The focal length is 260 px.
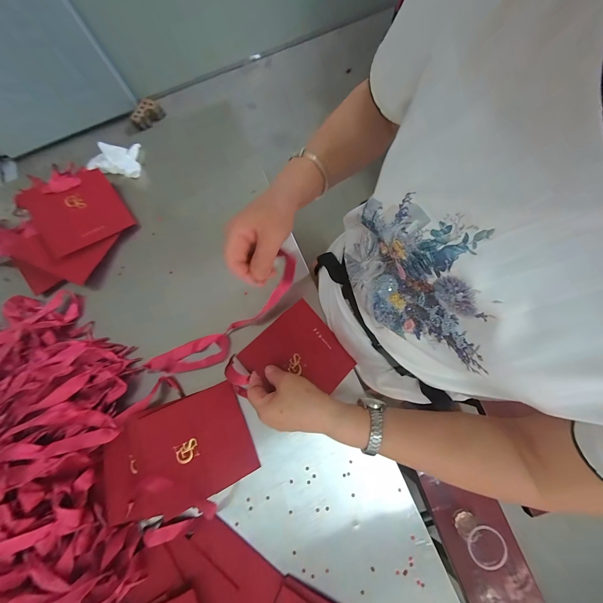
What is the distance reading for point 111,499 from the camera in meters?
0.379

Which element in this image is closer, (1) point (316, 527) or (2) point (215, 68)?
(1) point (316, 527)

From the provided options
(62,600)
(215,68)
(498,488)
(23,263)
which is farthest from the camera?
(215,68)

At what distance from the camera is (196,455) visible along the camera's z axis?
1.266ft

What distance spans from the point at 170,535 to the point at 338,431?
0.310 metres

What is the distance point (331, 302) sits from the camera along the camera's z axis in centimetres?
40.9

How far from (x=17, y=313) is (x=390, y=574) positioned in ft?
2.342

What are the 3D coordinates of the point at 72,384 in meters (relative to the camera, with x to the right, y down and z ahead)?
(-0.333, 0.121, 0.380)

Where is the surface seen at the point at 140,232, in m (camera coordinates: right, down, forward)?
(-0.311, -0.134, 0.508)

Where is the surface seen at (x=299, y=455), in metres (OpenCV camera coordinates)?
(-0.003, 0.238, 0.405)

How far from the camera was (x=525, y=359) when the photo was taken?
168 millimetres

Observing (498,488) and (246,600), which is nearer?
(498,488)

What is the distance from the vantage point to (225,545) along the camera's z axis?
0.377 metres

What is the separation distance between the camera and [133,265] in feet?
1.614

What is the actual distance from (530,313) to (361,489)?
1.173 feet

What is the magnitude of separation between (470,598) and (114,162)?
46.65 inches

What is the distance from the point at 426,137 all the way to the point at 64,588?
62.8cm

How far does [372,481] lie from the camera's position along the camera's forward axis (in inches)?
15.43

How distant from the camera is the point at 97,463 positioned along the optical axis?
380 millimetres

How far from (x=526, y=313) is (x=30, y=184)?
2.676 ft

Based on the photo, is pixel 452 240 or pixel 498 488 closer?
pixel 452 240

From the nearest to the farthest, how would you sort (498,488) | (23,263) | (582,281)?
(582,281) < (498,488) < (23,263)

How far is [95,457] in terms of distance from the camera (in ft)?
1.251
